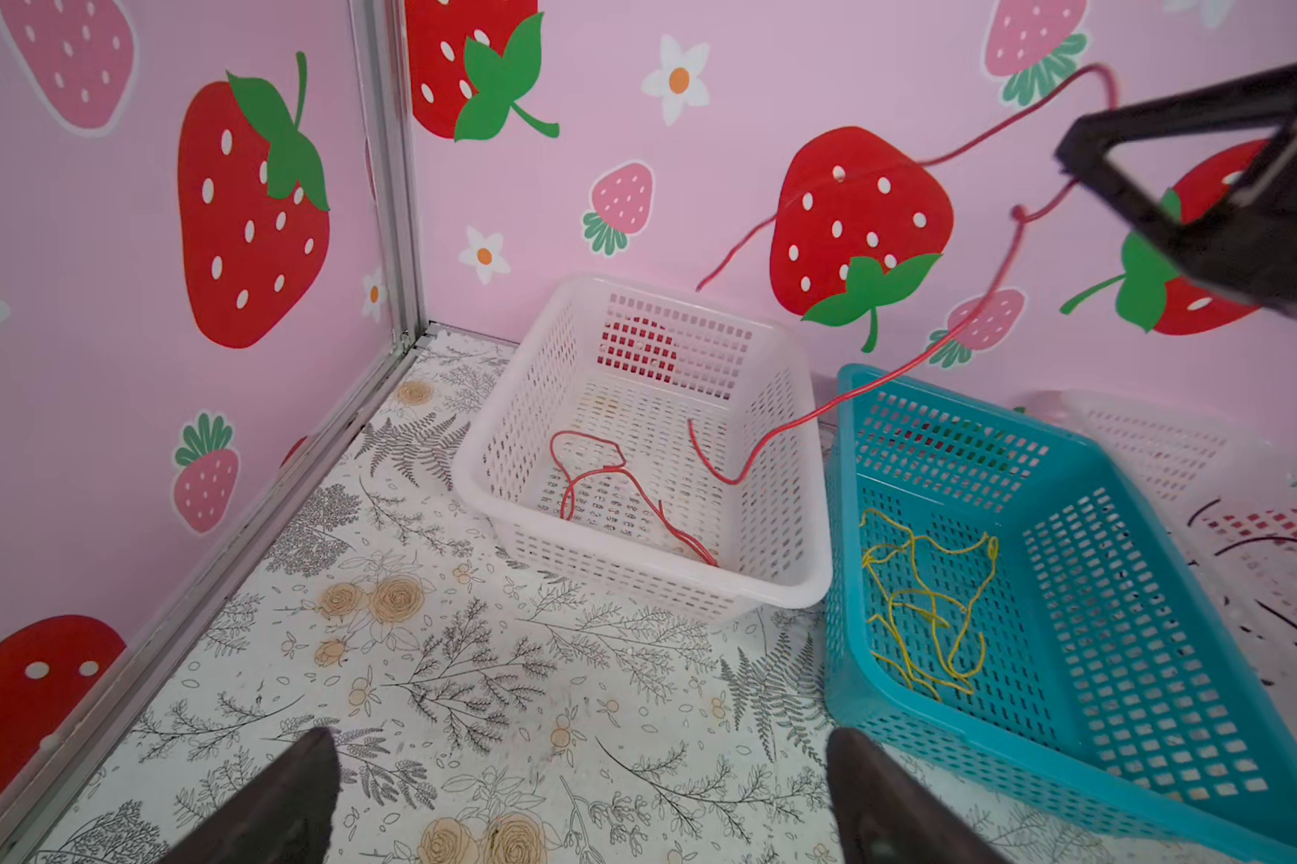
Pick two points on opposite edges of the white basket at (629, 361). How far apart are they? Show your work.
Actual size ~ 26.4 cm
Opposite edges: (488, 398), (824, 498)
Size in the image = sqrt((824 - 488)**2 + (498 - 398)**2) = 351 px
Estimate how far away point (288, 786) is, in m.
0.077
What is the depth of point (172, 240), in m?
0.330
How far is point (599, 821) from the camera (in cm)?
30.8
